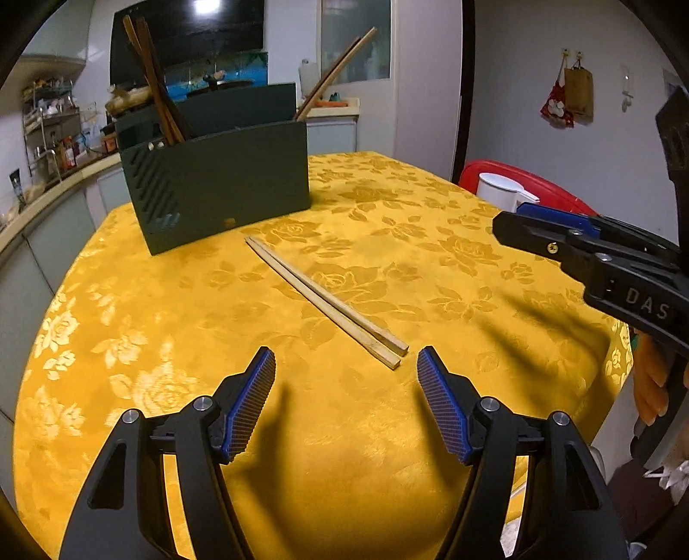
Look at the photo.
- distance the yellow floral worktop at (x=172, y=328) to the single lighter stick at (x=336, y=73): 30 cm
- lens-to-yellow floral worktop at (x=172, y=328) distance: 17 cm
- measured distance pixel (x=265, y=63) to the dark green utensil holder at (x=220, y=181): 141 cm
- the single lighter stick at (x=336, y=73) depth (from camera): 23 cm
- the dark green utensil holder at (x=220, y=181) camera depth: 25 cm
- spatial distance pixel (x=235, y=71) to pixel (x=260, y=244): 145 cm
